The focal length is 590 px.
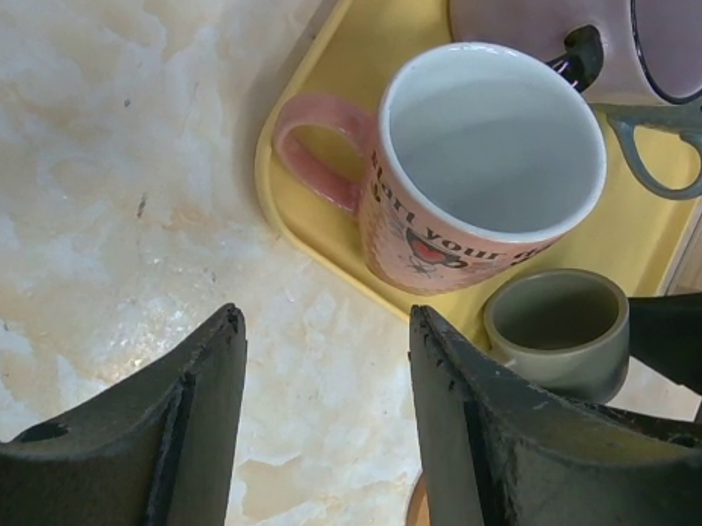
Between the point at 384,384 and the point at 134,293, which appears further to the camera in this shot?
the point at 384,384

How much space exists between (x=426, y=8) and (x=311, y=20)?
59 millimetres

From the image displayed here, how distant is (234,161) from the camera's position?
21.4 cm

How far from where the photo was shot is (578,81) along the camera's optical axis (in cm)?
19.9

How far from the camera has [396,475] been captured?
11.92 inches

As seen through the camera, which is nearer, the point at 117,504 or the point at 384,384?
the point at 117,504

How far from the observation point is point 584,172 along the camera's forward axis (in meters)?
0.18

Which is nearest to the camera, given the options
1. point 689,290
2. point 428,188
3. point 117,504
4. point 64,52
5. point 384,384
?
point 117,504

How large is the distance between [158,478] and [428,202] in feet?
0.35

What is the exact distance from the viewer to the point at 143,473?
2.73 inches

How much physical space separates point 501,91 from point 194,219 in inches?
4.49

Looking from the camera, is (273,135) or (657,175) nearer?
(273,135)

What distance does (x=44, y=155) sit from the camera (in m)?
0.17

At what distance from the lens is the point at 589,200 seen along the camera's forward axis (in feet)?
0.56

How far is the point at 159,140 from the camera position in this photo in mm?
196

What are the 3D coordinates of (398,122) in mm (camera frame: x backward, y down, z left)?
(-196, -47, -15)

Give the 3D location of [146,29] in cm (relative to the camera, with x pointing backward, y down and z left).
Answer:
(-18.5, -7.5, 6.6)

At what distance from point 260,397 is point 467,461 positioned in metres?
0.17

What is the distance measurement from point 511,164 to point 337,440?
14.5 cm

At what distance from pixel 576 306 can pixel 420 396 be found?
209mm

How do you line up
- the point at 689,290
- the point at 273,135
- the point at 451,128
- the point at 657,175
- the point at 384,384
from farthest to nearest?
the point at 689,290 → the point at 657,175 → the point at 384,384 → the point at 451,128 → the point at 273,135

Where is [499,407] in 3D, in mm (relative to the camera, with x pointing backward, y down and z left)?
(-86, 20, -21)

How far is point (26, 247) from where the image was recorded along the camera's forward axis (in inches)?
6.96
